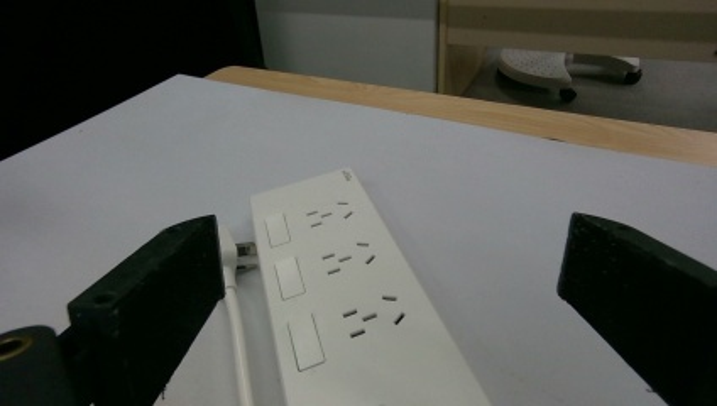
Compute the depth of the plug @ 244,254 in camera coordinates. Give it in cm. Number only.
Answer: 25.0
Need depth of the point at 372,97 from the camera. Give it in cm. Number only.
Answer: 48.6
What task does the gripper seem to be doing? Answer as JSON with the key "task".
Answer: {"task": "handling a plug next to a power strip, probably to plug it in or after unplugging it"}
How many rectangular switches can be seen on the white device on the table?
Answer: Three rectangular switches can be seen.
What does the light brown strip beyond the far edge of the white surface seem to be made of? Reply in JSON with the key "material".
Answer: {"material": "wood or wood-look laminate"}
